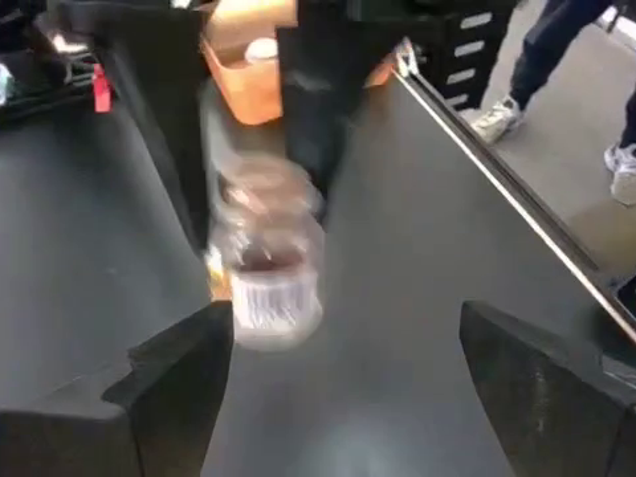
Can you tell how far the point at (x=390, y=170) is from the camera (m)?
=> 0.382
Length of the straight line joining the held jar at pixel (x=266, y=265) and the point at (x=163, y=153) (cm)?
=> 4.8
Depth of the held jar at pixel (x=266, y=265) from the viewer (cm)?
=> 14.4
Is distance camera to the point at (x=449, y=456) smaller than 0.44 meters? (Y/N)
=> Y
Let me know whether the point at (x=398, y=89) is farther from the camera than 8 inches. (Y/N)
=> Y
